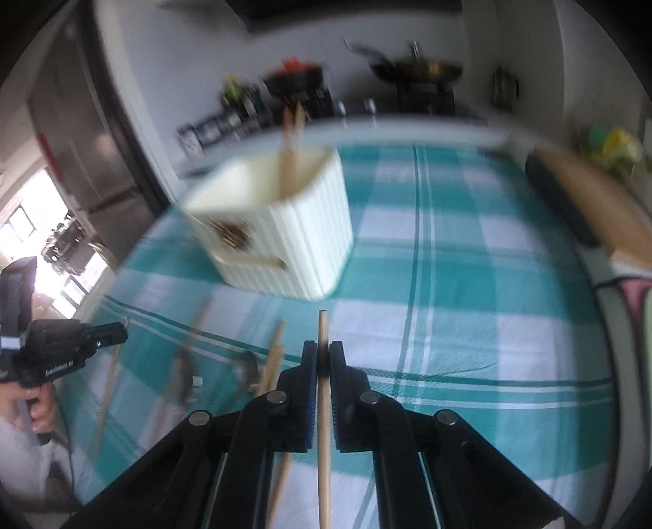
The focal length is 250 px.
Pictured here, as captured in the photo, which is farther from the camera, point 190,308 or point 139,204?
point 139,204

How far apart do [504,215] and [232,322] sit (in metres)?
0.43

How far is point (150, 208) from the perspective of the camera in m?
0.82

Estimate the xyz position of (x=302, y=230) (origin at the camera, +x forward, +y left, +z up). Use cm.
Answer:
(21.3, 1.6, 4.3)

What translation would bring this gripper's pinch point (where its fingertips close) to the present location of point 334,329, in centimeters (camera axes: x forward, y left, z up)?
(12.6, -1.2, -1.3)

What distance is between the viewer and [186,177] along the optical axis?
753 mm

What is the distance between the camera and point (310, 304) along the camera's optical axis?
283 mm

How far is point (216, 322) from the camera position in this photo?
0.960ft

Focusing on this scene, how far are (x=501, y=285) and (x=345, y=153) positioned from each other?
0.46 meters

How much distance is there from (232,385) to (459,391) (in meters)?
0.22

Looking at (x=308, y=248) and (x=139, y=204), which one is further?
(x=139, y=204)

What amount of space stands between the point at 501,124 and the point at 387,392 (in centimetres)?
75.9

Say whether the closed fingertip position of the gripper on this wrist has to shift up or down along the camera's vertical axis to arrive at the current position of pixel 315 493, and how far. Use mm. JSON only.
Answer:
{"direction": "down", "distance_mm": 139}

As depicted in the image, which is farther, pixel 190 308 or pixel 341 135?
pixel 341 135

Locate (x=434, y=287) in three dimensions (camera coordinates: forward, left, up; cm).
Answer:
(26.2, -12.6, -0.6)

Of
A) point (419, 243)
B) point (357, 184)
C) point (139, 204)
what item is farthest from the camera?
point (139, 204)

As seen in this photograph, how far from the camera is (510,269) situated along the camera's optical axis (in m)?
0.25

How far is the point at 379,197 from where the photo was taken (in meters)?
0.40

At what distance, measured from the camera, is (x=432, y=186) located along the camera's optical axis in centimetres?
39.2

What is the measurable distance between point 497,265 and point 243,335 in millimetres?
320

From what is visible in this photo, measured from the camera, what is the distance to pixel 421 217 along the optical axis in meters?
0.34

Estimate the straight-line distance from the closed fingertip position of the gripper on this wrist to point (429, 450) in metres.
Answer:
0.08

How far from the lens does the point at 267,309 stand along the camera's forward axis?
0.29 meters

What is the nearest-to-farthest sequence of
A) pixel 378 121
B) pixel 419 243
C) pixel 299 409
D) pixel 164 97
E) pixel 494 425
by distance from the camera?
pixel 299 409 < pixel 494 425 < pixel 419 243 < pixel 378 121 < pixel 164 97

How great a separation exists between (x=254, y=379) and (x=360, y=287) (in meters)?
0.15

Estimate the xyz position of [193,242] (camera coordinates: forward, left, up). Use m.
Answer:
(0.428, 0.242, 0.073)

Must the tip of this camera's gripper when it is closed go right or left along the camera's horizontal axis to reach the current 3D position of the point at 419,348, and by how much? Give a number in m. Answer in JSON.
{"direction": "right", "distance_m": 0.092}
